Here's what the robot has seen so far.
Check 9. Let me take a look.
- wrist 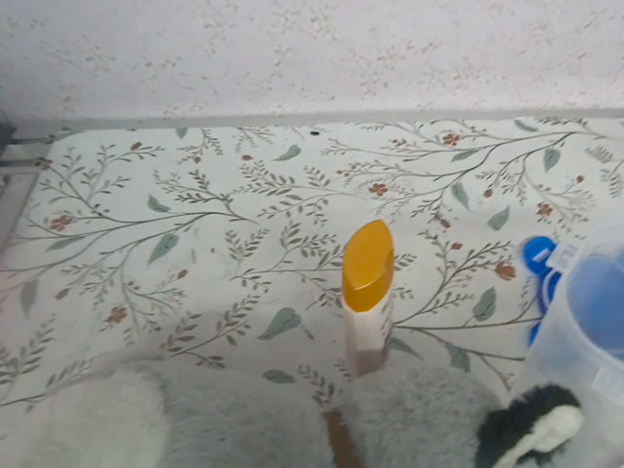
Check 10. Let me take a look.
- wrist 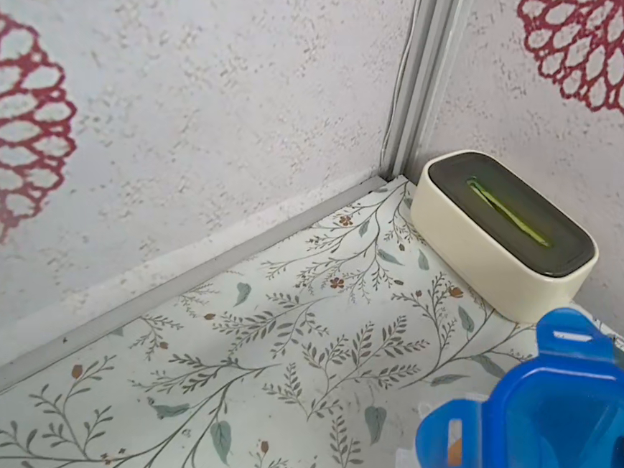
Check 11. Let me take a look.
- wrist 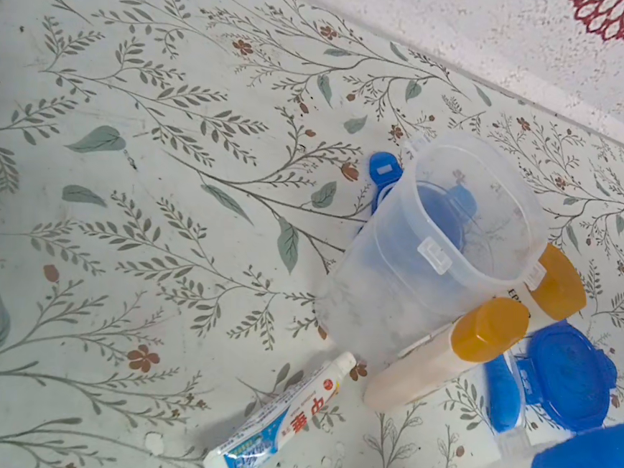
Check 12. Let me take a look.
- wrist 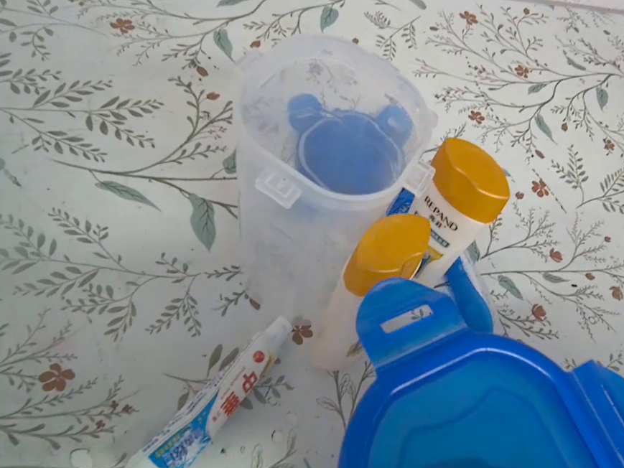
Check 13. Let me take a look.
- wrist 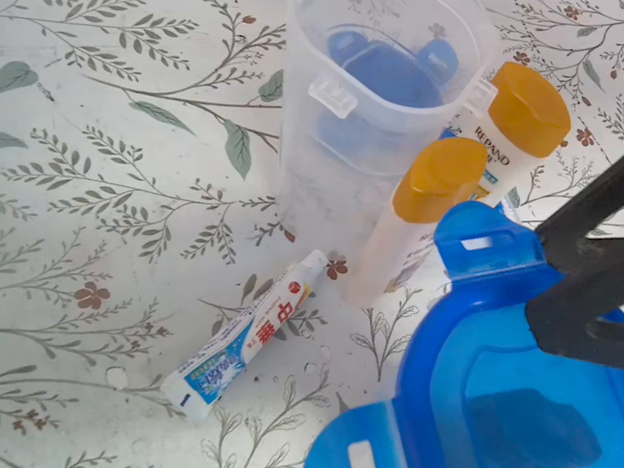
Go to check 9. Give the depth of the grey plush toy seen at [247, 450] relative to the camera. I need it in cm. 18.3
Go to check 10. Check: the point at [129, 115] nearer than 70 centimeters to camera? Yes.
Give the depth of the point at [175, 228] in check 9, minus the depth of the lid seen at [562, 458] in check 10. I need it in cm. 25.1
